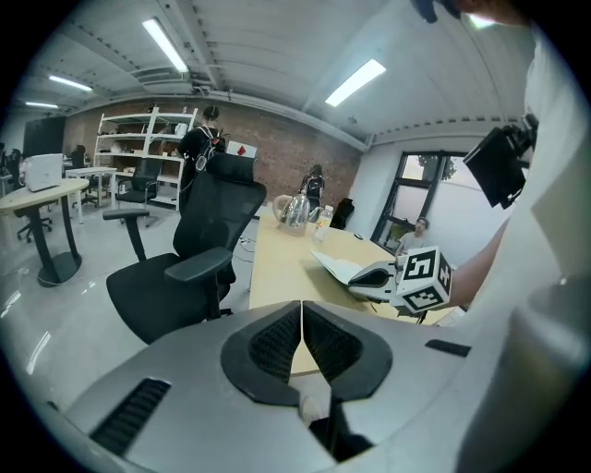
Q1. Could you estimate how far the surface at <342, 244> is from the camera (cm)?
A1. Approximately 82.7 centimeters

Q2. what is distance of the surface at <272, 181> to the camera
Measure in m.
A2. Approximately 3.085 meters

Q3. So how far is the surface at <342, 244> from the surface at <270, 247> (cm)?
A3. Approximately 48.4 centimeters

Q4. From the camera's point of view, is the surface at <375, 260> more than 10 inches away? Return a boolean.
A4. True

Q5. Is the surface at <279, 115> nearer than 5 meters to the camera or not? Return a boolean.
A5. True

